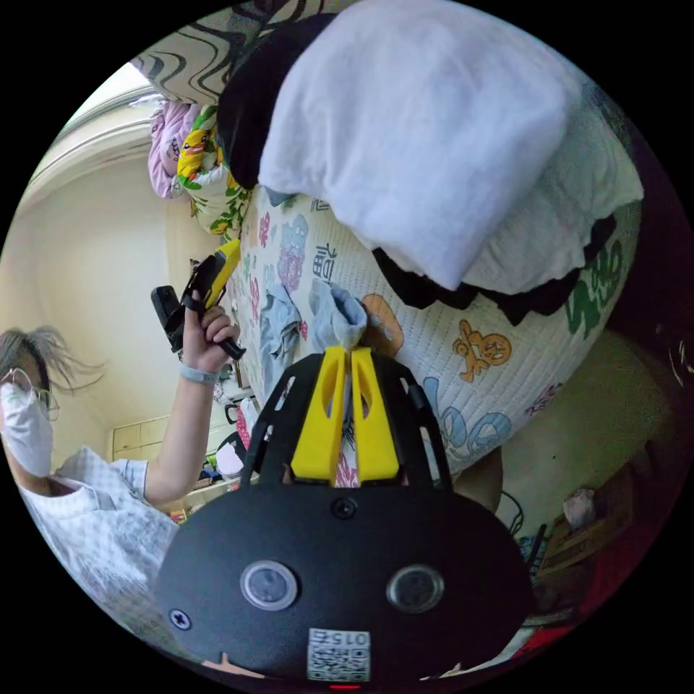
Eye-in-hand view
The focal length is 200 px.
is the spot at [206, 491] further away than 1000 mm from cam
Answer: yep
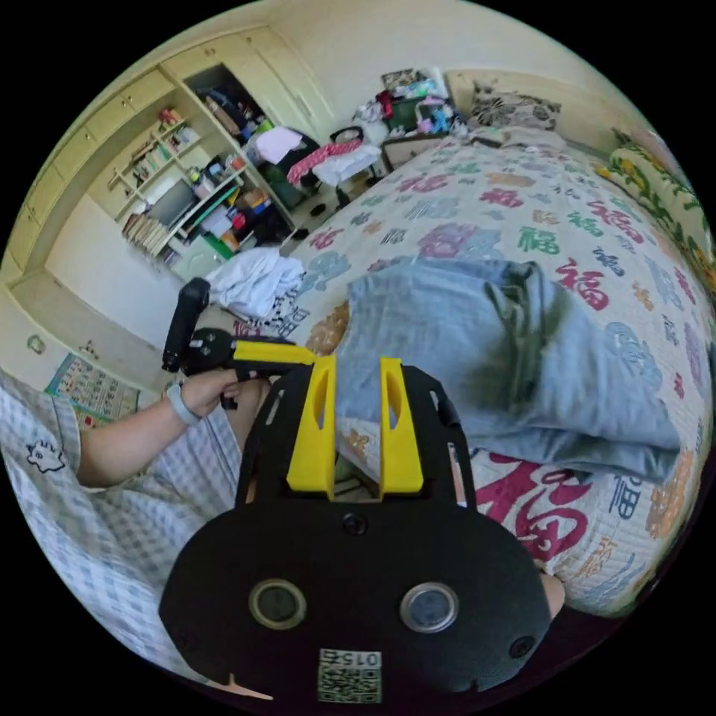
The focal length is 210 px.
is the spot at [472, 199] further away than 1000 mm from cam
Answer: nope
